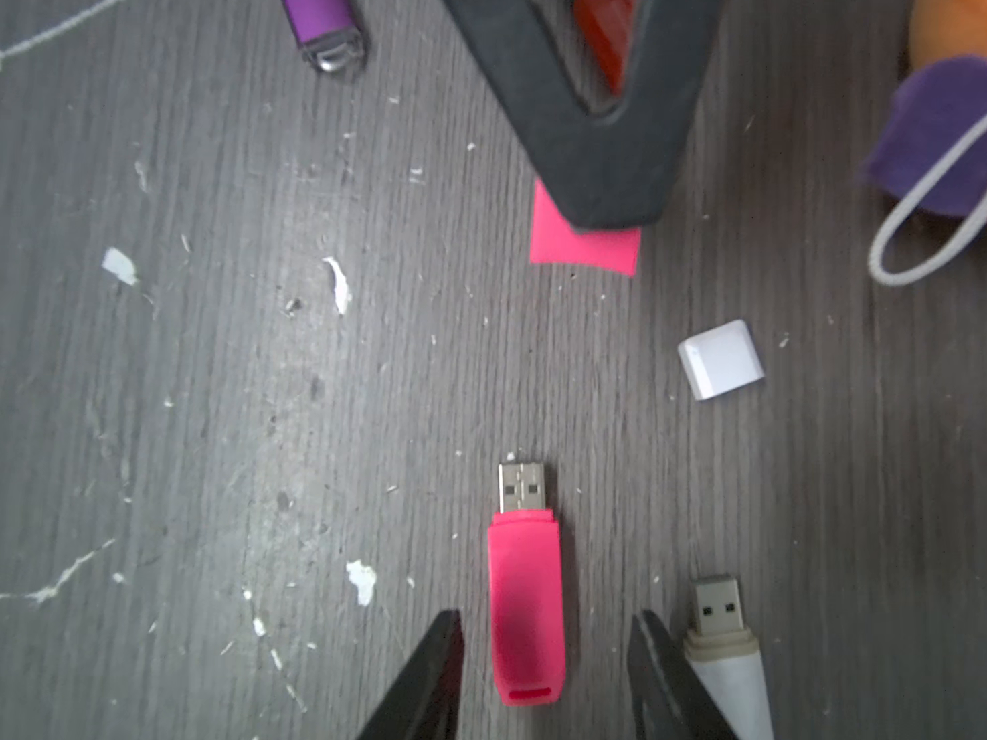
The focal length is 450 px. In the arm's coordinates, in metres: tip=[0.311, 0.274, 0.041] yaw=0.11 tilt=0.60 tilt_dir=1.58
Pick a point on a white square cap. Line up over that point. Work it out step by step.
White square cap: at (722, 360)
Spot straight below the gripper: (553, 605)
Gap right in the image ~ 0.045 m
Gap up in the image ~ 0.057 m
Image right, in the arm's axes = (cos(yaw), sin(yaw)) = (cos(0.11), sin(0.11)) = (0.994, 0.110)
Image up, in the arm's axes = (-sin(yaw), cos(yaw)) = (-0.110, 0.994)
Move = gap right * image right + gap up * image up = 0.045 * (0.994, 0.110) + 0.057 * (-0.110, 0.994) = (0.038, 0.062) m
Target = tip + move = (0.311, 0.274) + (0.038, 0.062) = (0.349, 0.336) m
Length of the move = sqrt(0.038**2 + 0.062**2) = 0.073 m
Already lined up (within 0.02 m)? 0.073 >= 0.02, so no
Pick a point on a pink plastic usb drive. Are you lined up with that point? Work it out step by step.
Pink plastic usb drive: at (527, 597)
Spot straight below the gripper: (553, 605)
Gap right in the image ~ -0.006 m
Gap up in the image ~ 0.002 m
Image right, in the arm's axes = (cos(yaw), sin(yaw)) = (cos(0.11), sin(0.11)) = (0.994, 0.110)
Image up, in the arm's axes = (-sin(yaw), cos(yaw)) = (-0.110, 0.994)
Move = gap right * image right + gap up * image up = -0.006 * (0.994, 0.110) + 0.002 * (-0.110, 0.994) = (-0.006, 0.001) m
Target = tip + move = (0.311, 0.274) + (-0.006, 0.001) = (0.305, 0.275) m
Length of the move = sqrt((-0.006)**2 + 0.001**2) = 0.006 m
Lined up (within 0.02 m)? 0.006 < 0.02, so yes
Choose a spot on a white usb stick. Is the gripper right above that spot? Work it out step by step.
White usb stick: at (722, 638)
Spot straight below the gripper: (553, 605)
Gap right in the image ~ 0.043 m
Gap up in the image ~ -0.009 m
Image right, in the arm's axes = (cos(yaw), sin(yaw)) = (cos(0.11), sin(0.11)) = (0.994, 0.110)
Image up, in the arm's axes = (-sin(yaw), cos(yaw)) = (-0.110, 0.994)
Move = gap right * image right + gap up * image up = 0.043 * (0.994, 0.110) + (-0.009) * (-0.110, 0.994) = (0.044, -0.004) m
Target = tip + move = (0.311, 0.274) + (0.044, -0.004) = (0.355, 0.270) m
Length of the move = sqrt(0.044**2 + (-0.004)**2) = 0.044 m
Lined up (within 0.02 m)? 0.044 >= 0.02, so no
